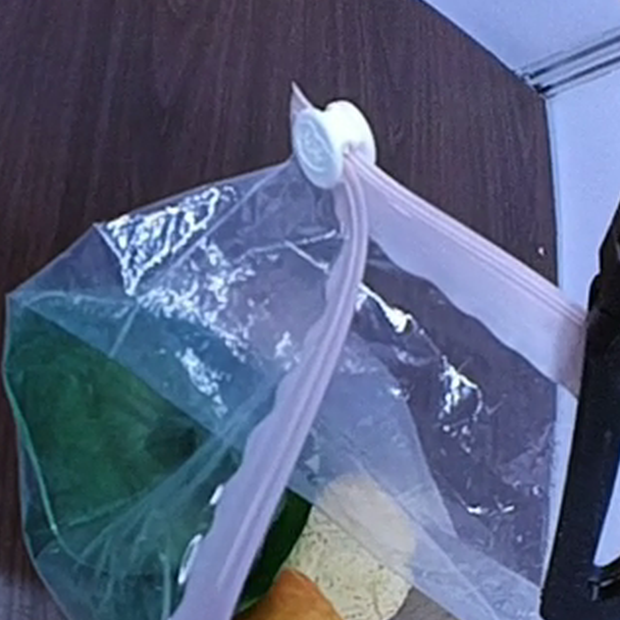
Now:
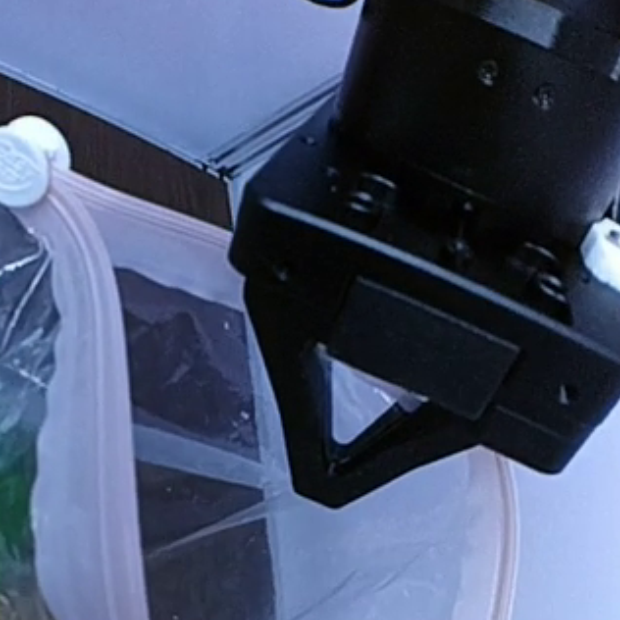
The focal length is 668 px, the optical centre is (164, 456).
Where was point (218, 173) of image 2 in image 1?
[535, 89]
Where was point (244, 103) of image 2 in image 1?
[573, 17]
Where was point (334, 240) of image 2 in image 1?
moved
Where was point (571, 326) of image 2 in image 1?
moved
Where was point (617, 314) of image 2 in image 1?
moved
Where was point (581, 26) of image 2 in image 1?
moved
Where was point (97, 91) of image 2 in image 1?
out of view
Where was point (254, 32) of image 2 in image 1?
out of view
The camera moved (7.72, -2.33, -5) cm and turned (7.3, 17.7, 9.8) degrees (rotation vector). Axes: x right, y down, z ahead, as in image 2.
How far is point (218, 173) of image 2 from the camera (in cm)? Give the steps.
Match in image 1: (535, 89)
Lens distortion: too large to triangulate
Depth by eye ≈ 76.3 cm
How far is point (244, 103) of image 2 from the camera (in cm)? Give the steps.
Match in image 1: (573, 17)
Lens distortion: too large to triangulate
Depth by eye ≈ 69.4 cm
